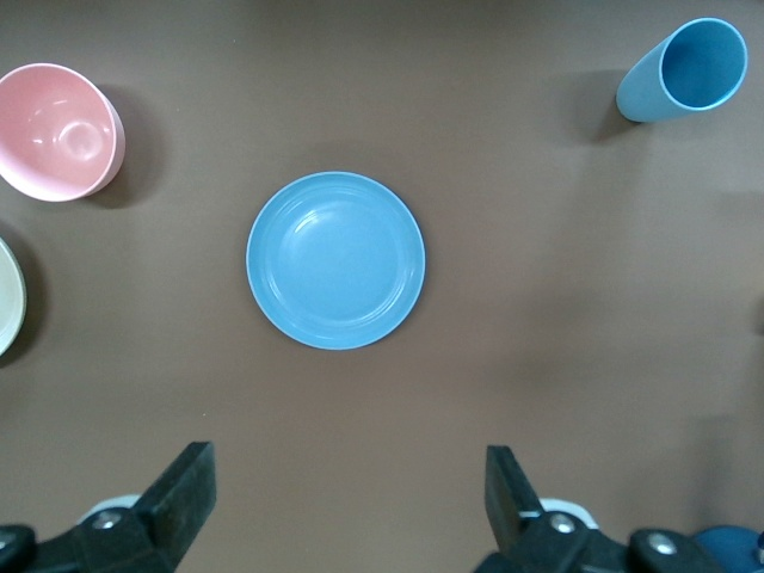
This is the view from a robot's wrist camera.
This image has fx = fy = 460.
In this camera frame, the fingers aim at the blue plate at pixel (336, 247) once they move up.
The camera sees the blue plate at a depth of 0.53 meters.
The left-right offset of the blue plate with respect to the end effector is 0.04 meters to the left.
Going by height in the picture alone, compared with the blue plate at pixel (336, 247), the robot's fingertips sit lower.
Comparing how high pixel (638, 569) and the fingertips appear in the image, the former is lower.
